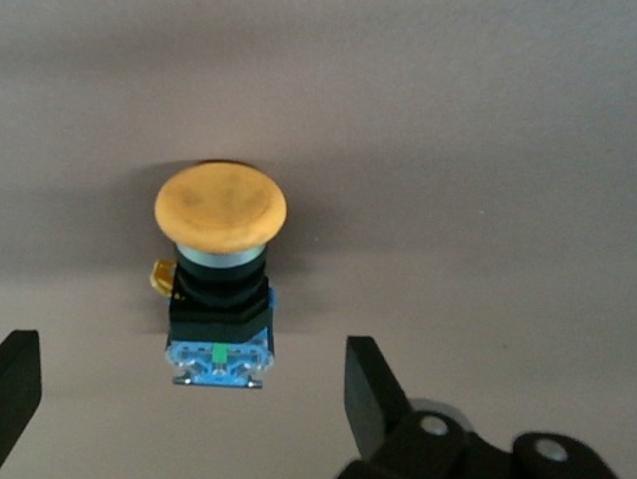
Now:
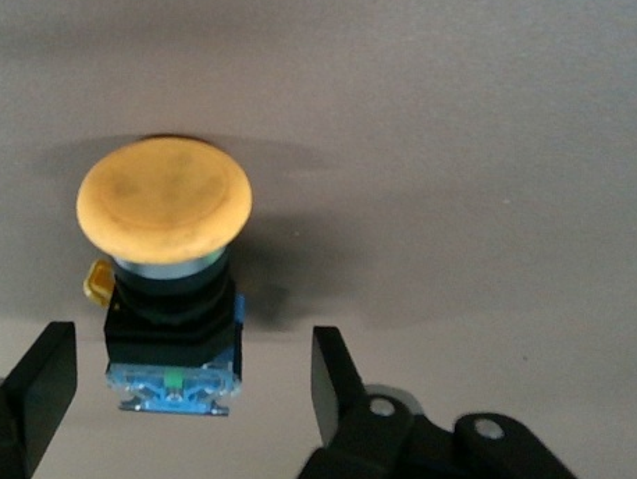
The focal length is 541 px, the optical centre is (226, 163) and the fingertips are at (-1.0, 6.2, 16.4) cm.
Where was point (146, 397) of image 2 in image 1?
[196, 372]
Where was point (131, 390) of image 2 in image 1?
[184, 366]
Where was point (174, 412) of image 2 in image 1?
[217, 385]
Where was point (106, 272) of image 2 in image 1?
[166, 269]
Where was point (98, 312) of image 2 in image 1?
[159, 299]
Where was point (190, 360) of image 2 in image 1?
[236, 337]
